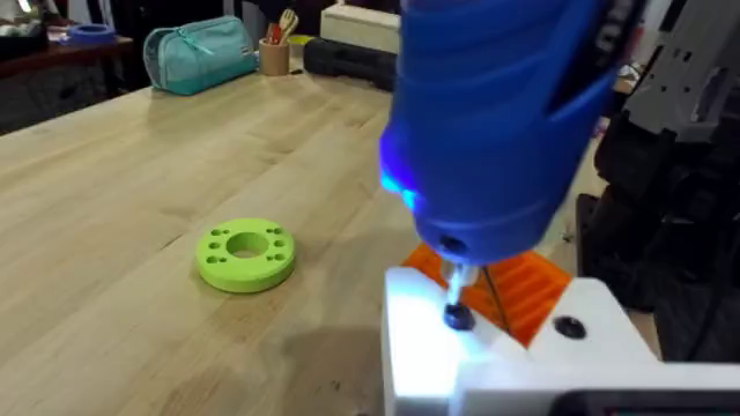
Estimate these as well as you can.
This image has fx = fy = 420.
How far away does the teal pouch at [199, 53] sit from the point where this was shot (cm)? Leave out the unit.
72
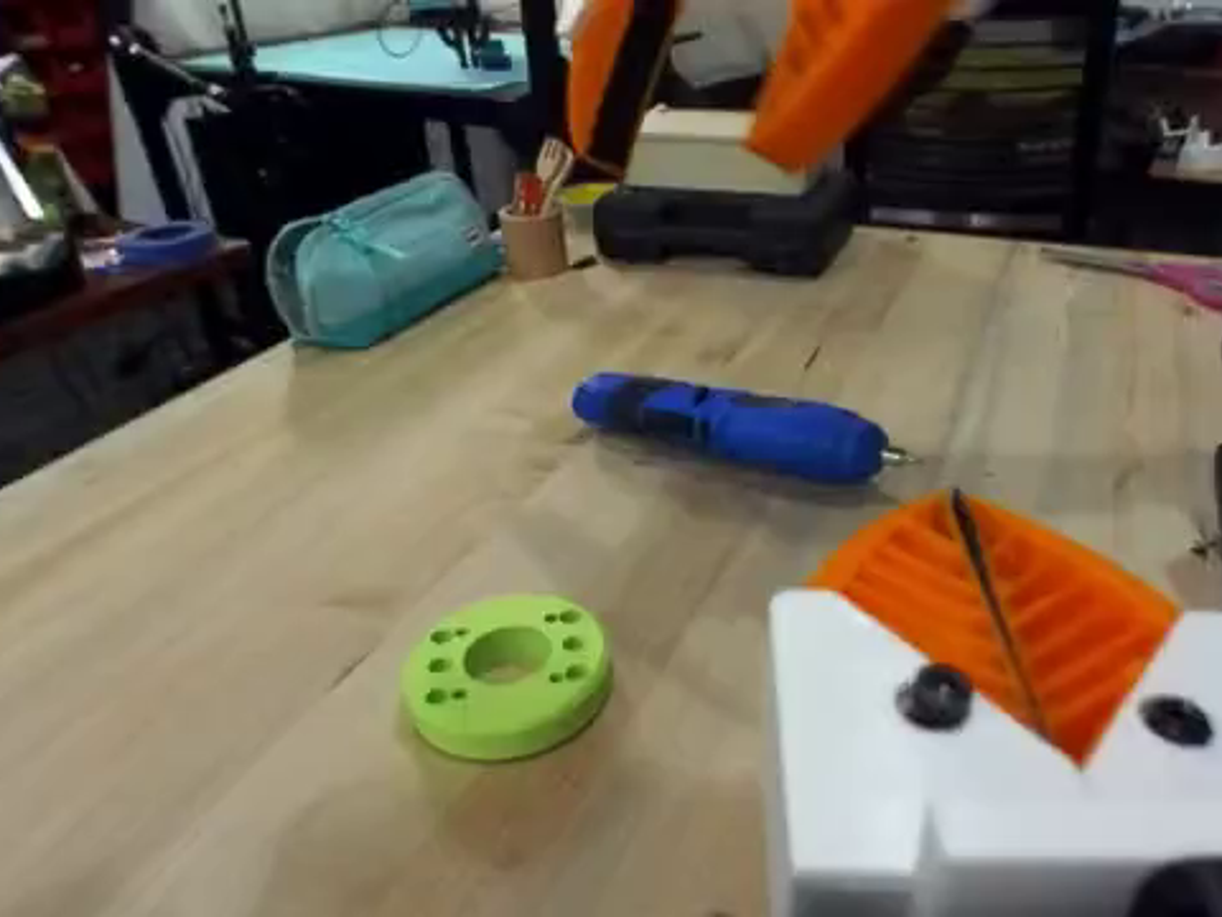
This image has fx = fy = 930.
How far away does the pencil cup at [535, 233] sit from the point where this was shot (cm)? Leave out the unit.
87
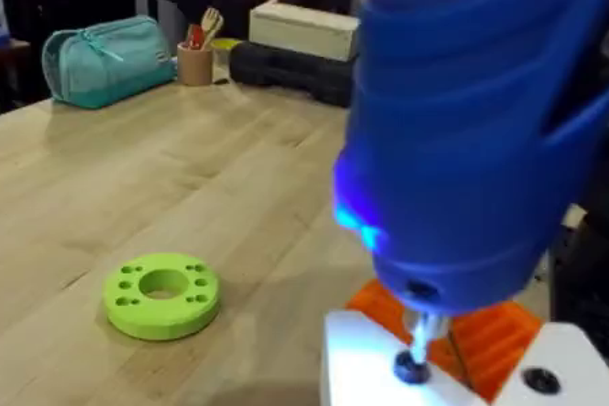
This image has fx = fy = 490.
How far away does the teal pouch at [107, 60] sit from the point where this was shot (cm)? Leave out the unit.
72
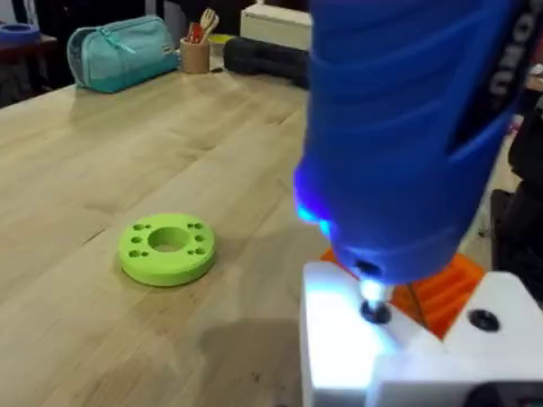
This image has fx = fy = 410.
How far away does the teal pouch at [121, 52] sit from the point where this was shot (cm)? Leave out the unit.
72
